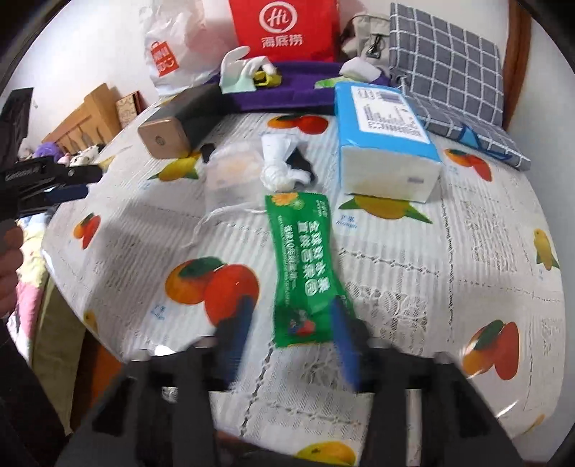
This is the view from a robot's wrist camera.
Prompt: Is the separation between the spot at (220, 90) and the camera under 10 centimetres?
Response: no

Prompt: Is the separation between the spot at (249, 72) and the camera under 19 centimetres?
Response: no

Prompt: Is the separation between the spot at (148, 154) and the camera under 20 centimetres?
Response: no

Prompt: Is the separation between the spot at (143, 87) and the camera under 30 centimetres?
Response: no

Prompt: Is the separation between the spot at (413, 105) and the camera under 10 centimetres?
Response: no

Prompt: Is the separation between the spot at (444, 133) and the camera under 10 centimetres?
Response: no

